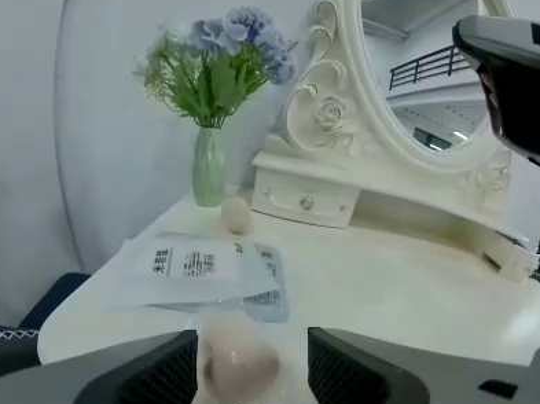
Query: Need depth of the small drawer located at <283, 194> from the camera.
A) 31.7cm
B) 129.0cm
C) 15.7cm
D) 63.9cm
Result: A)
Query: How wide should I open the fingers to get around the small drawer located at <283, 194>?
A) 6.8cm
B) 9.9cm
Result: A)
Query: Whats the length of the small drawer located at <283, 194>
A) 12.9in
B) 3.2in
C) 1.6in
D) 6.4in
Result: D)
